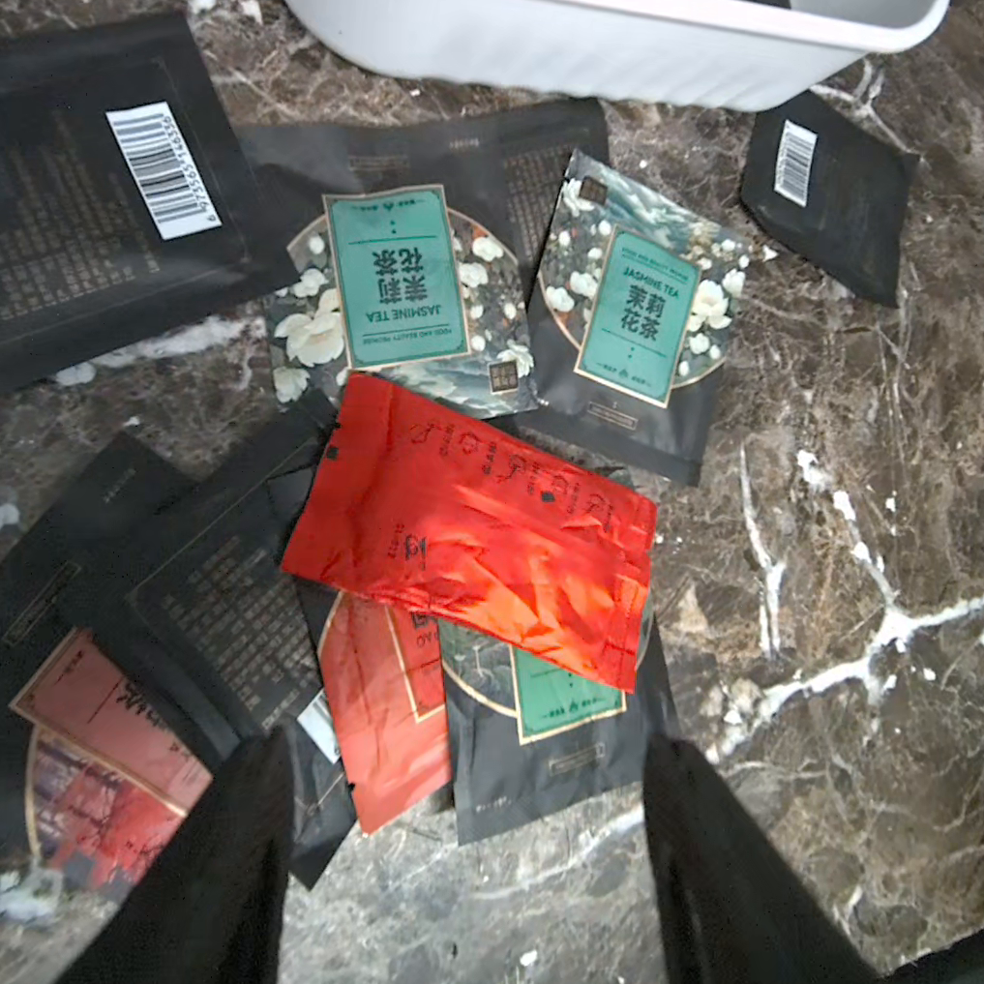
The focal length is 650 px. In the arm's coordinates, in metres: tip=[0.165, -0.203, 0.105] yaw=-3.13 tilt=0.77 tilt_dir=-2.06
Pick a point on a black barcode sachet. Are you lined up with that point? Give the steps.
Black barcode sachet: pixel (25, 209)
Spot straight below the gripper: (354, 667)
Offset right in the image ~ -0.084 m
Offset up in the image ~ 0.106 m
Image right, in the arm's axes = (cos(yaw), sin(yaw)) = (cos(-3.13), sin(-3.13)) = (-1.000, -0.012)
Image up, in the arm's axes = (-sin(yaw), cos(yaw)) = (0.012, -1.000)
Move = offset right * image right + offset up * image up = -0.084 * (-1.000, -0.012) + 0.106 * (0.012, -1.000) = (0.085, -0.105) m
Target = tip + move = (0.165, -0.203) + (0.085, -0.105) = (0.250, -0.308) m
Distance to move = sqrt(0.085**2 + (-0.105)**2) = 0.135 m
Lined up (within 0.02 m)? 0.135 >= 0.02, so no
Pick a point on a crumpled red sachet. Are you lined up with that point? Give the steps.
Crumpled red sachet: pixel (467, 539)
Spot straight below the gripper: (354, 667)
Offset right in the image ~ 0.026 m
Offset up in the image ~ 0.030 m
Image right, in the arm's axes = (cos(yaw), sin(yaw)) = (cos(-3.13), sin(-3.13)) = (-1.000, -0.012)
Image up, in the arm's axes = (-sin(yaw), cos(yaw)) = (0.012, -1.000)
Move = offset right * image right + offset up * image up = 0.026 * (-1.000, -0.012) + 0.030 * (0.012, -1.000) = (-0.026, -0.030) m
Target = tip + move = (0.165, -0.203) + (-0.026, -0.030) = (0.139, -0.233) m
Distance to move = sqrt((-0.026)**2 + (-0.030)**2) = 0.040 m
Lined up (within 0.02 m)? 0.040 >= 0.02, so no
